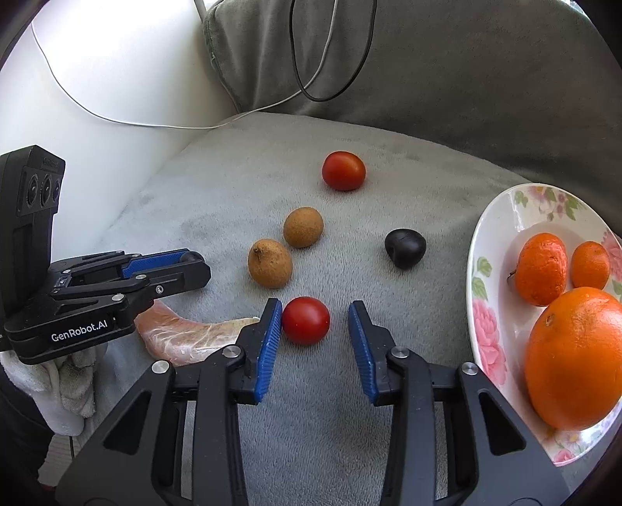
Q: in the frame, does the red tomato at pixel 342,169 sit left or right of the floral plate at pixel 502,320?
A: left
Q: To reach the floral plate at pixel 502,320, which vertical direction in the picture must the red tomato at pixel 342,169 travel?
A: down
Q: Judging by depth from the camera, is the red tomato at pixel 342,169 farther or closer than the floral plate at pixel 502,320?
A: farther
Q: Does the red tomato at pixel 342,169 measure less than 7 centimetres in width? Return a boolean.
A: true
